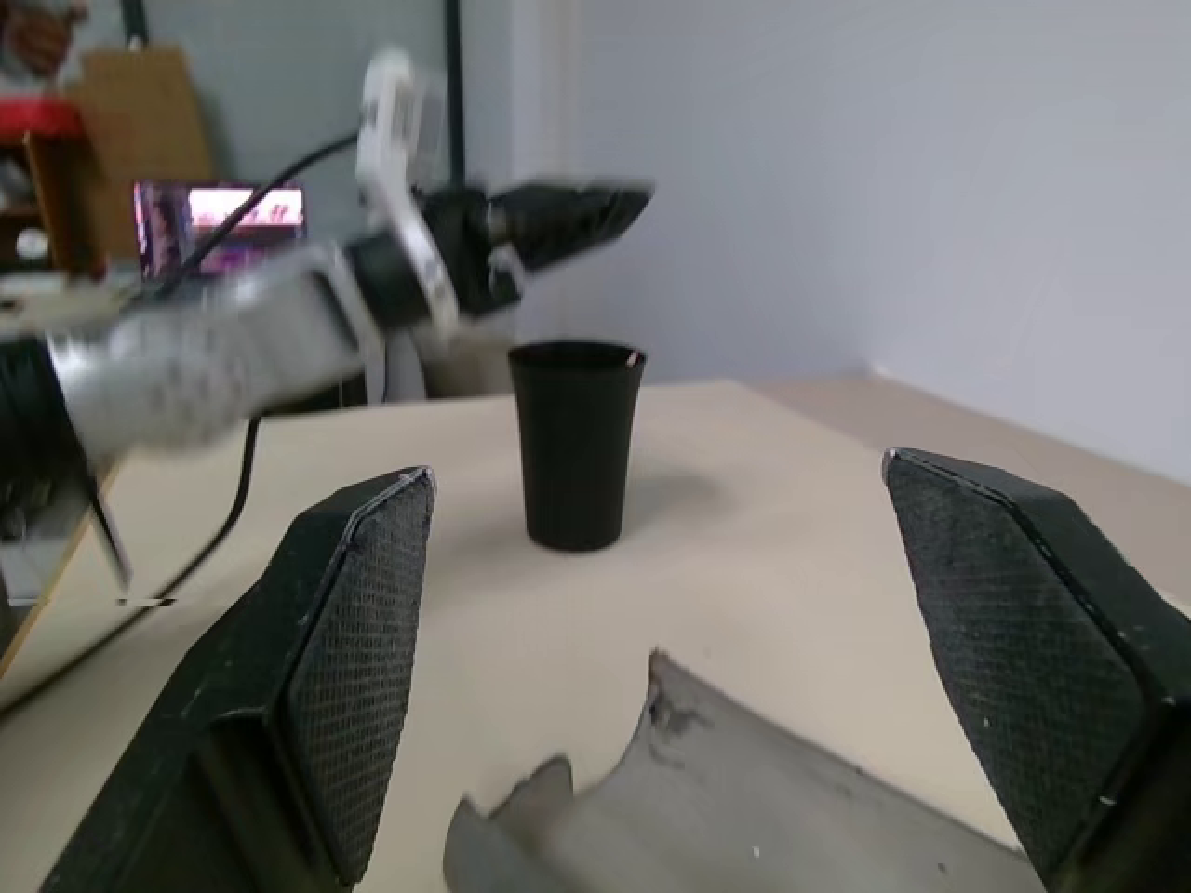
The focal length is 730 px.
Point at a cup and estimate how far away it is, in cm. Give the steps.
Position in the image: (579, 449)
Edge pixels: (520, 446), (629, 446)
Span in the image = 629 - 520 = 109 px
Real span ≈ 6.3 cm
Depth = focal length * real span / span in the image = 730 * 6.3 / 109 = 42.2 cm
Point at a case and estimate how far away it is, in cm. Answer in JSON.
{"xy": [747, 799], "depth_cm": 24.4}
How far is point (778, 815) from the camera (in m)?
0.236
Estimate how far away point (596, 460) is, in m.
0.411
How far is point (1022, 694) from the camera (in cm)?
7.1
